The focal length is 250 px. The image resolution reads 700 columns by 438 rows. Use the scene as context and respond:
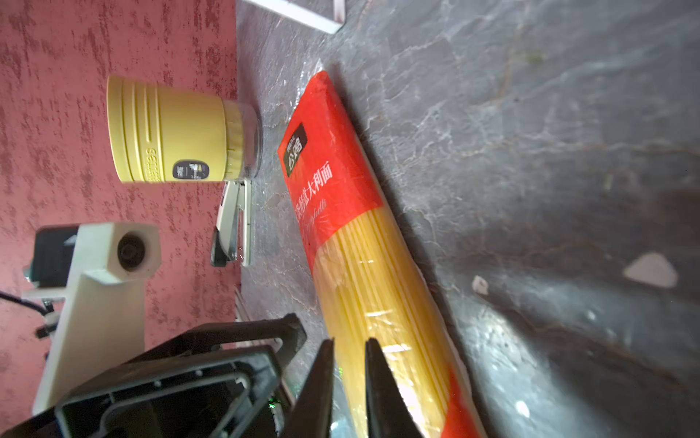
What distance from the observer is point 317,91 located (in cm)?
16.9

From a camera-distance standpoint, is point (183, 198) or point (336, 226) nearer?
point (336, 226)

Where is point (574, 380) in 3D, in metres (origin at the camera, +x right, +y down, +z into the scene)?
(0.075, 0.052, 0.081)

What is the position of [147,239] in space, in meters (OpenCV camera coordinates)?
(-0.126, 0.016, 0.156)

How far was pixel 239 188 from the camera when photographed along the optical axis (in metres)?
0.398

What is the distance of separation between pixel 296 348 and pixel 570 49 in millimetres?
182

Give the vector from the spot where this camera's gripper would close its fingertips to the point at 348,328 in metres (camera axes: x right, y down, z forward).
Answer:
(0.002, 0.008, 0.040)

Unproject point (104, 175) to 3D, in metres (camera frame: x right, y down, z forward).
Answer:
(-0.406, -0.058, 0.414)

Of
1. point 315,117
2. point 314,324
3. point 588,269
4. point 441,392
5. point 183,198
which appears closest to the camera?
point 588,269

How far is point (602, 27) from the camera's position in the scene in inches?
2.82

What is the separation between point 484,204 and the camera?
0.333 ft

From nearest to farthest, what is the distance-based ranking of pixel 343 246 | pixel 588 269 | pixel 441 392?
pixel 588 269 → pixel 441 392 → pixel 343 246

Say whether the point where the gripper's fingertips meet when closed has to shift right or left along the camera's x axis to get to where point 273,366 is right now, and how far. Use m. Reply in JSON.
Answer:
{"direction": "left", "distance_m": 0.031}

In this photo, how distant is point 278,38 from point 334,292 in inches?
10.64

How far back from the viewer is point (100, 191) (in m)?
0.413

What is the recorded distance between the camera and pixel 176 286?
0.497 metres

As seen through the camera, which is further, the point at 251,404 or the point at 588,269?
the point at 251,404

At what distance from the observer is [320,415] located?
62mm

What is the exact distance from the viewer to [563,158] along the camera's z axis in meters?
0.080

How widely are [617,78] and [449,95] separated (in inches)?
2.10

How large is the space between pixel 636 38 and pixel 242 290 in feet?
1.802

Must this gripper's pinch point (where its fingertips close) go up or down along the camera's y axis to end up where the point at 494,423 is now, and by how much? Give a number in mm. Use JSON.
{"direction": "down", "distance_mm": 32}

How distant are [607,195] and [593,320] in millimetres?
36

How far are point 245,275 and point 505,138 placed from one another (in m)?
0.471

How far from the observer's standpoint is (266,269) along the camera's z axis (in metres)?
0.356

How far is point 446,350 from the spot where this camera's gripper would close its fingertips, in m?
0.050
